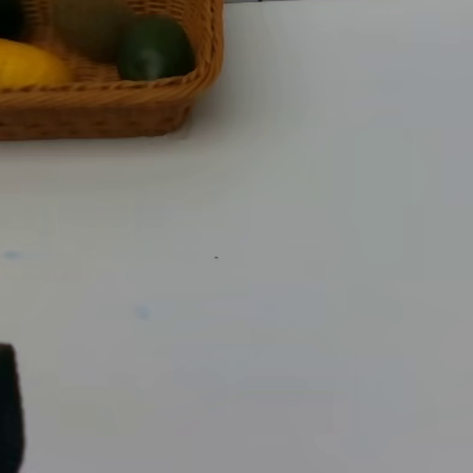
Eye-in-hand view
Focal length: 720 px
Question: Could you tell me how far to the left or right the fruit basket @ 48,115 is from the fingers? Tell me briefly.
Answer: 13.8 cm to the left or so.

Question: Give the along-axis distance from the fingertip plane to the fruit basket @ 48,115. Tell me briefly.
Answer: Around 36.9 cm forward.

